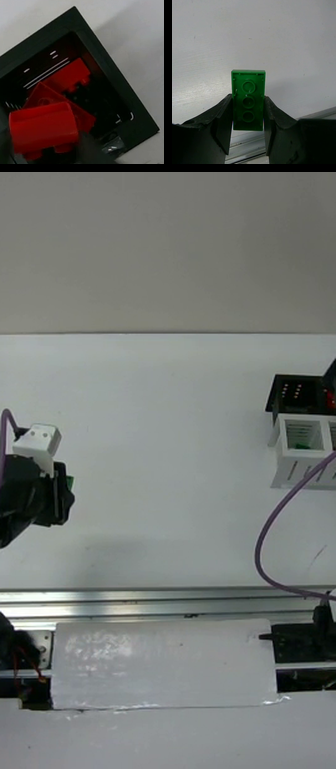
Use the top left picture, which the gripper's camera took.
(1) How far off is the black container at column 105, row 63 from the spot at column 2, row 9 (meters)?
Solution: Somewhere around 0.209m.
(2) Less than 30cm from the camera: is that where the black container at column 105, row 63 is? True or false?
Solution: True
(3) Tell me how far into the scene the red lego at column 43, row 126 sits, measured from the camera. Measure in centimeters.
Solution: I'd estimate 13.4cm.
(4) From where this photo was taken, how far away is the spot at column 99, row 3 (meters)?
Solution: Depth: 0.347m.
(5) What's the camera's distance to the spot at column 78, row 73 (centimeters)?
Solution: I'd estimate 27.5cm.
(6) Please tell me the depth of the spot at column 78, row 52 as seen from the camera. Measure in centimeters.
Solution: It's about 25.6cm away.
